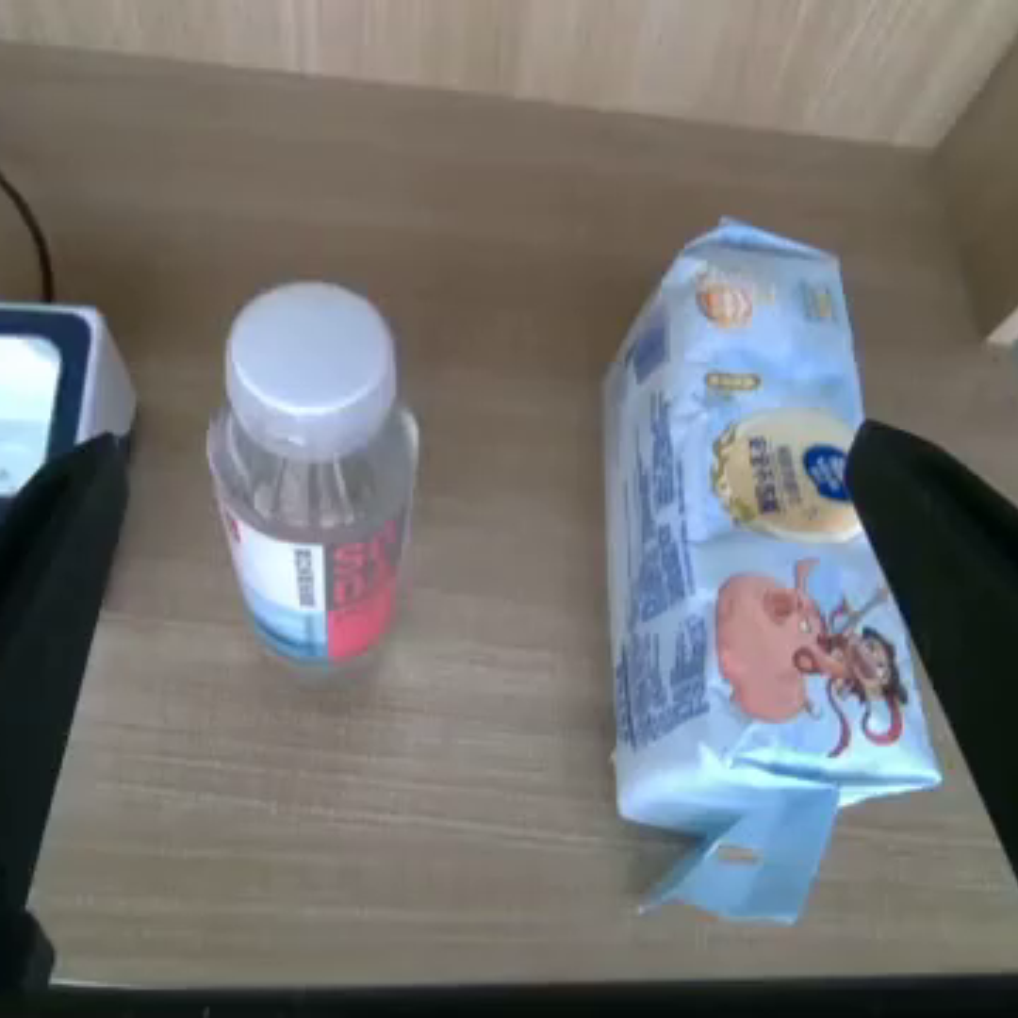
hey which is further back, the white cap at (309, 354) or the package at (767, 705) The package is the more distant one.
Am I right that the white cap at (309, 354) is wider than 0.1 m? No.
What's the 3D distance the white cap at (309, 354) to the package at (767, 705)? 7.0 in
